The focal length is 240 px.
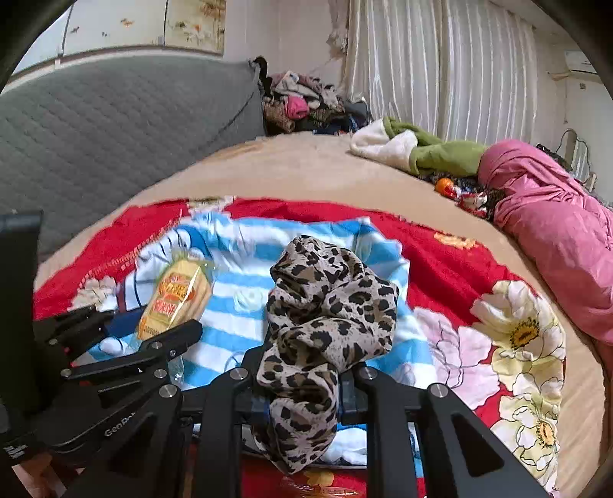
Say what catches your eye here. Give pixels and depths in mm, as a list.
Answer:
- cracker (178,297): 156 mm
- leopard-print scrunchie (330,307): 93 mm

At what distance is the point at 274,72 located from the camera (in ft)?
5.547

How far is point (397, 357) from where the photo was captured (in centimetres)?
16.8

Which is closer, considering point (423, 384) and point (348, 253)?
point (348, 253)

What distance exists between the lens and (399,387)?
2.68 inches

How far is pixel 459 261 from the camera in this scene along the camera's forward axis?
0.832 feet

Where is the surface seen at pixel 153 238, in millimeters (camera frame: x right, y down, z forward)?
(-266, -52, 352)

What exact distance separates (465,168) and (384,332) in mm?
729

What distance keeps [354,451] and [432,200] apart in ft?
1.955

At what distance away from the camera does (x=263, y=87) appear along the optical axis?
1.335 metres

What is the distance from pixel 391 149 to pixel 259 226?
700 millimetres

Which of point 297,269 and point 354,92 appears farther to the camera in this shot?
point 354,92

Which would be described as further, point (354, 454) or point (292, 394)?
point (354, 454)

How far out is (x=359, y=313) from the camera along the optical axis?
95 millimetres

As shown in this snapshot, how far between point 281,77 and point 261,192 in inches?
64.38

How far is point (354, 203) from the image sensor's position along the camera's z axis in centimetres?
49.0

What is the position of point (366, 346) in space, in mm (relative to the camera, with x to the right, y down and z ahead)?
(24, 30, 84)

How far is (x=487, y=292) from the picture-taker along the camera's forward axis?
0.214 metres
